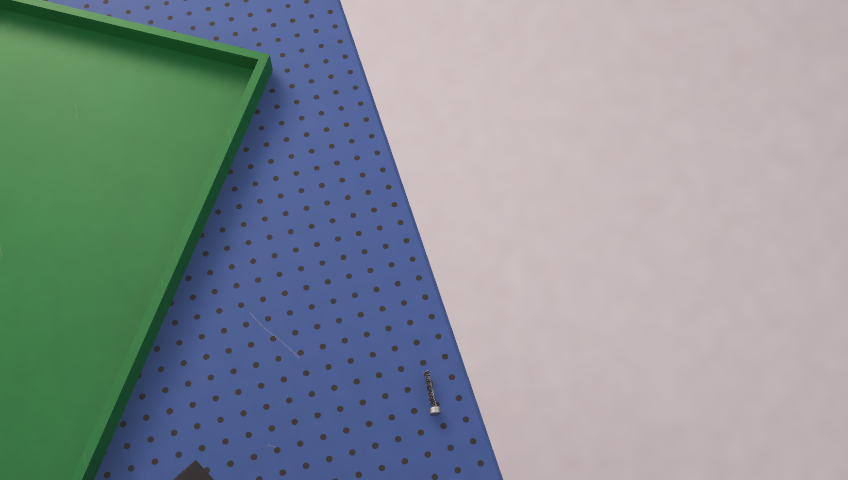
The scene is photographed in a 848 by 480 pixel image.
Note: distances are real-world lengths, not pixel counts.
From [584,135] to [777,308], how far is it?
13.51 inches

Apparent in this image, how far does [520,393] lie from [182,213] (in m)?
0.83

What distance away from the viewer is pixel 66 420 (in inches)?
21.55

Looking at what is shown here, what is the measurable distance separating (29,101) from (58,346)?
153 mm

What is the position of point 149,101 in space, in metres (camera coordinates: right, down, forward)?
(-0.154, -0.078, 0.635)

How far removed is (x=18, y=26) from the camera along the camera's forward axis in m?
0.66

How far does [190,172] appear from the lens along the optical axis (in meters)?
0.61

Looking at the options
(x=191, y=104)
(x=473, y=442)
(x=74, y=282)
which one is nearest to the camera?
(x=473, y=442)

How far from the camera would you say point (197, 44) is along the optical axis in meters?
0.64

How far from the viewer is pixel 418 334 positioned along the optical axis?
0.57 meters

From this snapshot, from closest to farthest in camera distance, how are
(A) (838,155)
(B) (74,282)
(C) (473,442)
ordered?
(C) (473,442)
(B) (74,282)
(A) (838,155)

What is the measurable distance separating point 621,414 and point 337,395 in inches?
33.80

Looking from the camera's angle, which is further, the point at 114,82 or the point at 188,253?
the point at 114,82

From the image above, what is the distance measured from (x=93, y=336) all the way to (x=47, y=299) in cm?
3.3

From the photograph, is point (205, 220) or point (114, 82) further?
point (114, 82)

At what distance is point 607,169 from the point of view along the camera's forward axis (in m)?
1.52

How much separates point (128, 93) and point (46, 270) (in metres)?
0.12

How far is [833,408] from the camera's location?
1361 millimetres

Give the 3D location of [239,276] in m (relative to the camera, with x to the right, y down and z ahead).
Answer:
(-0.096, 0.019, 0.587)

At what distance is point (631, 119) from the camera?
1558 millimetres

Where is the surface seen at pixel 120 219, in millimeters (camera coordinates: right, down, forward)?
(-161, -11, 600)

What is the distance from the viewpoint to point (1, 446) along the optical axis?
54.1cm
